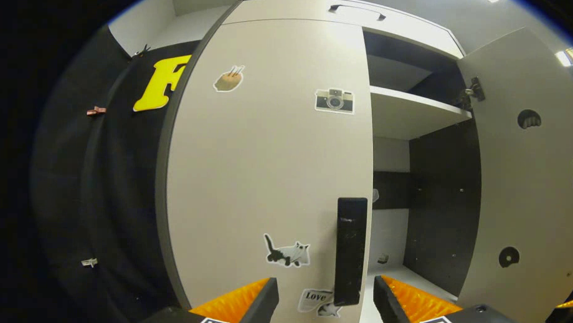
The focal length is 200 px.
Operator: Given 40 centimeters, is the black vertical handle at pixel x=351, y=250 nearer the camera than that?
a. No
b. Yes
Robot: b
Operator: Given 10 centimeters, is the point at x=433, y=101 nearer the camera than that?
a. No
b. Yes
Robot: a
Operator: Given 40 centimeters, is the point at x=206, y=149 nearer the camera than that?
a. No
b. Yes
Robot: b
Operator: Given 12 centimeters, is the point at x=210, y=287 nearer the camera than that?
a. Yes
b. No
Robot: b
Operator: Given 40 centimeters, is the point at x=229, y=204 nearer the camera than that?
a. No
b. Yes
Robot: b
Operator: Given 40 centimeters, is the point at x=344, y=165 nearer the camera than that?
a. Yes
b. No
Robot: a
